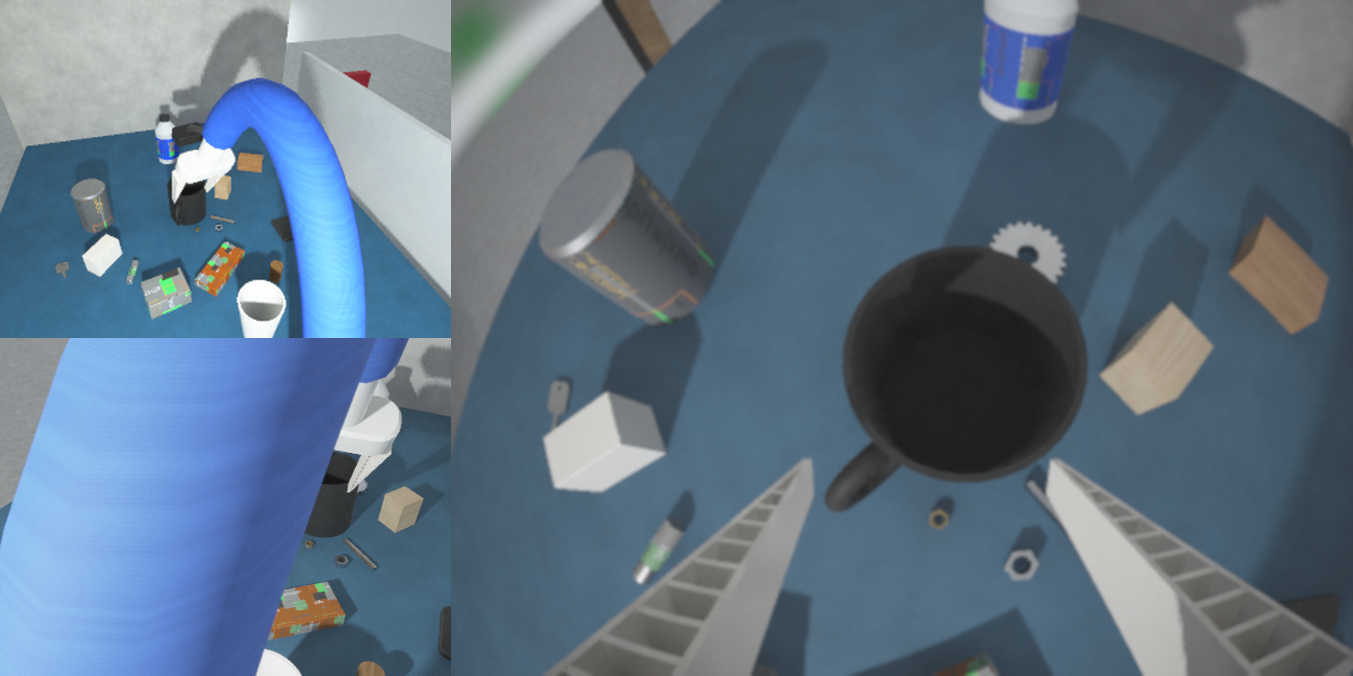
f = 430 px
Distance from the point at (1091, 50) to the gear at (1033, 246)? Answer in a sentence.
Between the gear at (1033, 246) and the point at (1091, 50), the distance is 0.272 m.
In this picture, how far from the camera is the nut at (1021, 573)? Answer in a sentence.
From where the picture was taken, the nut at (1021, 573) is about 0.199 m away.
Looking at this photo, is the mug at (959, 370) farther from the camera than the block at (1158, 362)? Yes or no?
yes
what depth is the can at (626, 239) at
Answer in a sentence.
The scene depth at the can at (626, 239) is 0.192 m.
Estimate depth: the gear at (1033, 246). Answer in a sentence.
The camera's distance to the gear at (1033, 246) comes out to 0.257 m.
